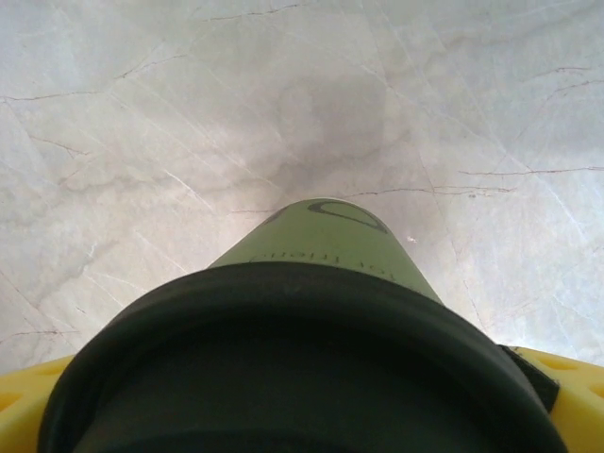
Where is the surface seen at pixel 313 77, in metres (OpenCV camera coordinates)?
(0.006, -0.057, 0.141)

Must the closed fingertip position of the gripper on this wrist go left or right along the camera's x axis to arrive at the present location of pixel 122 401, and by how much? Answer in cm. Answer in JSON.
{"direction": "left", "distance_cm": 2.9}

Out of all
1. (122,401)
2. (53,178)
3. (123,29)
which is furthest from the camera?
(53,178)

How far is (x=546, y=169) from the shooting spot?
0.464 ft

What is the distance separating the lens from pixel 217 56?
0.143 m

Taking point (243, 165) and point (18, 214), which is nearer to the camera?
point (243, 165)

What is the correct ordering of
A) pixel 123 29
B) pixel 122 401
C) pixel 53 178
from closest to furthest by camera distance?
pixel 122 401, pixel 123 29, pixel 53 178

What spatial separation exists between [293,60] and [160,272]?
112 millimetres

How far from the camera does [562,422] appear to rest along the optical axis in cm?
6.7

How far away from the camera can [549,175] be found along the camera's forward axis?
0.142m

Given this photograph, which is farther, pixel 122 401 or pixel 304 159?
pixel 304 159

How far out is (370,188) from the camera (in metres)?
0.152

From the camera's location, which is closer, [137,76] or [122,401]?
[122,401]

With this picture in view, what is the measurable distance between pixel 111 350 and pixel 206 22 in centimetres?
12.6

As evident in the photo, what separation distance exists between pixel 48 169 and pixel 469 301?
0.198 metres

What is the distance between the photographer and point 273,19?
137 millimetres

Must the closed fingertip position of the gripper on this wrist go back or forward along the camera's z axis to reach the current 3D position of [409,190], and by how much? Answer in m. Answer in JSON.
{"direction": "forward", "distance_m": 0.057}

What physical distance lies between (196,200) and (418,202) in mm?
94

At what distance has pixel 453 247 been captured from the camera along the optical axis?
15.6 centimetres

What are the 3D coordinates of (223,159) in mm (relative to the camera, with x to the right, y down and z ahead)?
(-31, -28, 156)

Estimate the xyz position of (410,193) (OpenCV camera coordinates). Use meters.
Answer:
(0.046, -0.014, 0.151)

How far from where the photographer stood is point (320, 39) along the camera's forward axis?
137mm

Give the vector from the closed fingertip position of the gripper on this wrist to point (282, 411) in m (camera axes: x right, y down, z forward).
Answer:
(-0.003, -0.012, -0.046)

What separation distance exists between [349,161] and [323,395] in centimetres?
11.3

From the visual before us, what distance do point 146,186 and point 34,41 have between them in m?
0.072

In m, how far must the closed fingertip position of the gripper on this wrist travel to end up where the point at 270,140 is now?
0.092

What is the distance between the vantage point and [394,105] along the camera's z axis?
141 millimetres
